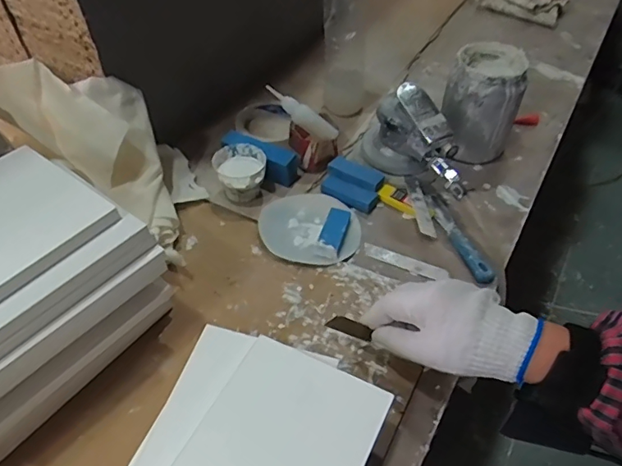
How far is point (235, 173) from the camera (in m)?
0.568
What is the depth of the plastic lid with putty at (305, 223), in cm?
56.4
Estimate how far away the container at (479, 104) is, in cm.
64.0
